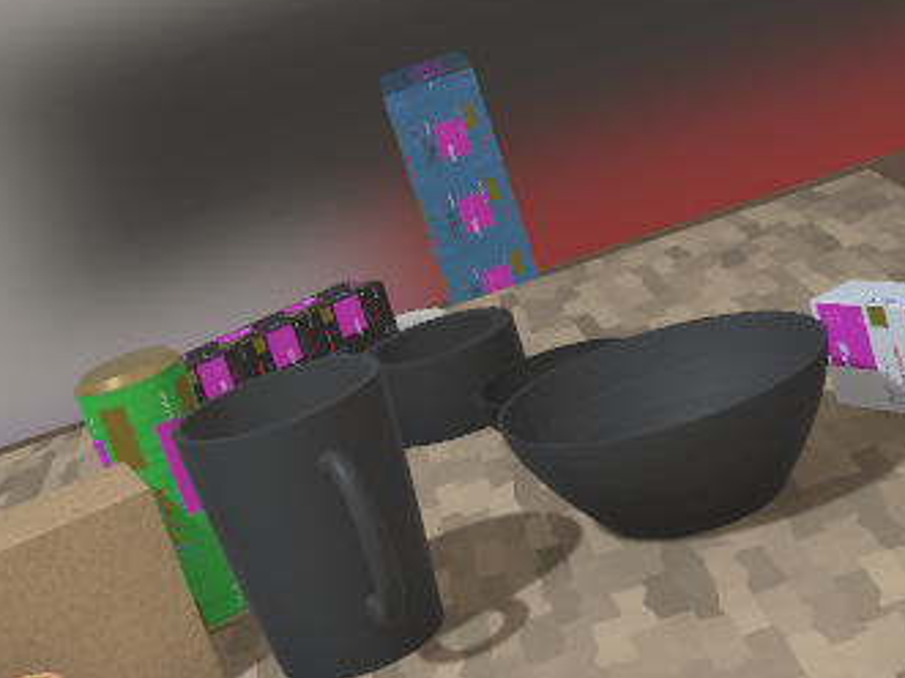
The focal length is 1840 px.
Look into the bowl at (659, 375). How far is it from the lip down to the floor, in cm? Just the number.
5.8
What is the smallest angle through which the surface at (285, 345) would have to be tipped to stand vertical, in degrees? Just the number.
1
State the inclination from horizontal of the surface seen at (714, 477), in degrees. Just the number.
59
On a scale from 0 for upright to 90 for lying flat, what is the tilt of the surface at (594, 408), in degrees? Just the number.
27
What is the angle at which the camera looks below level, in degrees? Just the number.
14
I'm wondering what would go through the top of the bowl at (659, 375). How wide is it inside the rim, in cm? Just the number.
14.7
